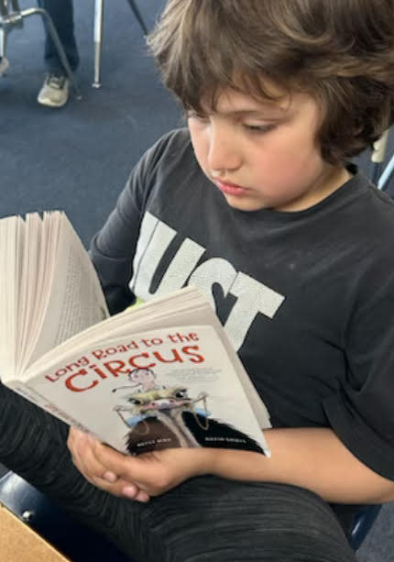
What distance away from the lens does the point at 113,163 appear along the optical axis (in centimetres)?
227

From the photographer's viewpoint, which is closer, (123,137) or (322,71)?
(322,71)

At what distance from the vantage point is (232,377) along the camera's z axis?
1.78 feet

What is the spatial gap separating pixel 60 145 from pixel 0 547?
6.70 ft

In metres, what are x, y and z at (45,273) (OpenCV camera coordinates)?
(-0.13, -0.01, 0.61)

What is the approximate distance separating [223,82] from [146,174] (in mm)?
252

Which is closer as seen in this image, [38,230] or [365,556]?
[38,230]

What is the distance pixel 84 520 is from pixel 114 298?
11.2 inches

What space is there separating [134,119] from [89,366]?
81.8 inches

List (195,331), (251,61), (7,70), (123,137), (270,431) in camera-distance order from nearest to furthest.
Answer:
(195,331) < (251,61) < (270,431) < (123,137) < (7,70)

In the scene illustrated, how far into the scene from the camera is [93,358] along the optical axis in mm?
509

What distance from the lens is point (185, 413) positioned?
23.6 inches

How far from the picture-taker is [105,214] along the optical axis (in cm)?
204

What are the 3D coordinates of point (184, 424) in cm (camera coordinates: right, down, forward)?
(-1, 12, 62)

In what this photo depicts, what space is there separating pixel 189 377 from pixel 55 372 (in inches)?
4.0

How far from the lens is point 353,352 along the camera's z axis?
0.69 m

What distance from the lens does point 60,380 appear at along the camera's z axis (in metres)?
0.52

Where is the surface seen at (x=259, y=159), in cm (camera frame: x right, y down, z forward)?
(6, -11, 66)

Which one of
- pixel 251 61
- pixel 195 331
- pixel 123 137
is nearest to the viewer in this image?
pixel 195 331

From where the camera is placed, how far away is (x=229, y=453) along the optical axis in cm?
68

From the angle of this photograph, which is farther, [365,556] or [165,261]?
[365,556]

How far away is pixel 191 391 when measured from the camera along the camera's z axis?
57 cm
